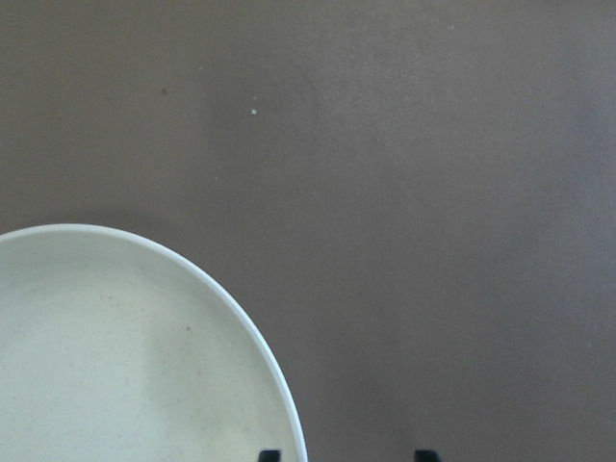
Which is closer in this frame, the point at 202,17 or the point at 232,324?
the point at 232,324

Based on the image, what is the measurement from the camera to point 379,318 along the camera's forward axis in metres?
0.181

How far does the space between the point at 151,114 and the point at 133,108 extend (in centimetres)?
1.0

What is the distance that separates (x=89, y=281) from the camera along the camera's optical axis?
0.189 metres

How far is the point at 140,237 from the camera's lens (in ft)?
0.600

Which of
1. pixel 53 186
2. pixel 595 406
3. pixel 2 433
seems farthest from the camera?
pixel 53 186

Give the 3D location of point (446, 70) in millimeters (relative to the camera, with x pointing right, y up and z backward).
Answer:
(61, 70, -197)

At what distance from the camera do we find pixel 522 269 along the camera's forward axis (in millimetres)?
178

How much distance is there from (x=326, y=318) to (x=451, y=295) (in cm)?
5.1

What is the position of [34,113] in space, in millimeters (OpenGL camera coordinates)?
(-136, 57, -219)

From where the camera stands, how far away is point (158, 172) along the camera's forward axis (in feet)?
0.673

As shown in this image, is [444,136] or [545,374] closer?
[545,374]

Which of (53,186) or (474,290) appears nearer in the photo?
(474,290)

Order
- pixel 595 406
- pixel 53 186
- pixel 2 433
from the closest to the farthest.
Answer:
pixel 595 406, pixel 2 433, pixel 53 186

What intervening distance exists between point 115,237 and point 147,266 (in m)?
0.017

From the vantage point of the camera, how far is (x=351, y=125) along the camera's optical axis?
19.8cm

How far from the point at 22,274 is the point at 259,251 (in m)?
0.098

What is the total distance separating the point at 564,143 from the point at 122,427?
0.217m

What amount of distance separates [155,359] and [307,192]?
0.312ft

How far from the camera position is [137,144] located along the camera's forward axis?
0.209 m

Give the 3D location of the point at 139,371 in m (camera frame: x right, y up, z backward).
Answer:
(-0.071, -0.059, -0.186)

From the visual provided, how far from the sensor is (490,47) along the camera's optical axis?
0.196 m

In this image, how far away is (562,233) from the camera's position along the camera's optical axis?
0.586 feet
